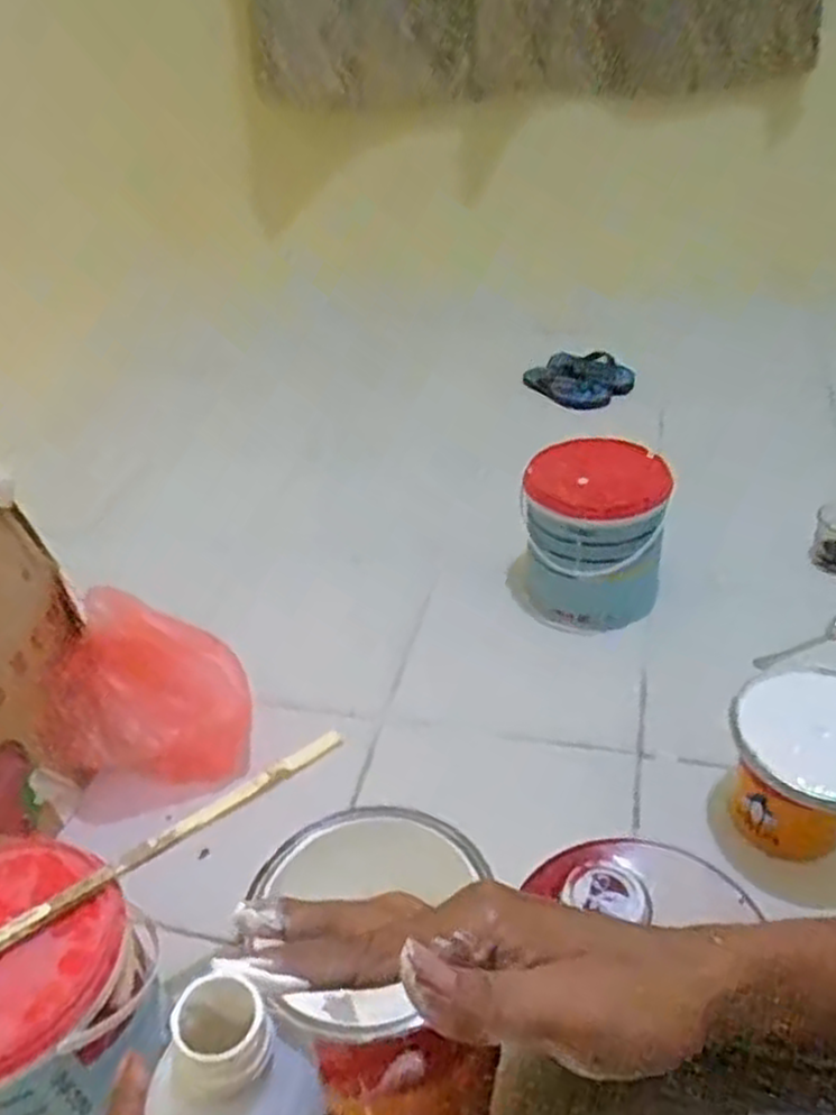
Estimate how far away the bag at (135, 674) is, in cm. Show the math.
Edge pixels: (47, 691), (251, 691)
Real size ≈ 22.8 cm
Apparent size = 251 − 47 = 204 px
Focal length ≈ 860 px
Distance = focal length × real size / apparent size = 860 × 22.8 / 204 = 96.1 cm
